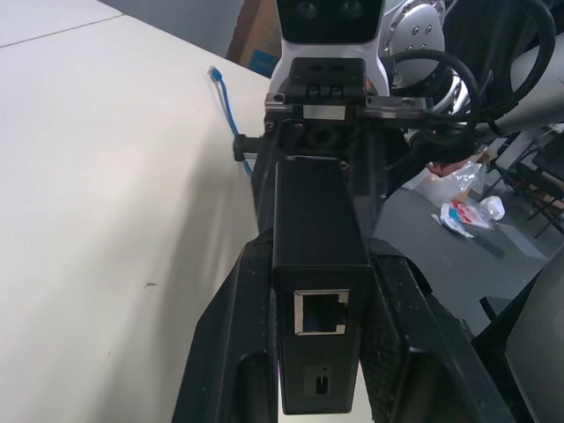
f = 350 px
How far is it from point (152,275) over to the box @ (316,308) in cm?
16.2
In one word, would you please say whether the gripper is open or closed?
Closed
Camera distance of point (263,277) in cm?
7.0
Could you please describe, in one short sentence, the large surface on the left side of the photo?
It is a plain white tabletop with a few small dark marks.
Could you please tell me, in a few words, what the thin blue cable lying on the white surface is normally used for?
Connecting devices to a network
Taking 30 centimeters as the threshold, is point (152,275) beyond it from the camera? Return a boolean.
false
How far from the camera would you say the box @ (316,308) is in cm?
7.3
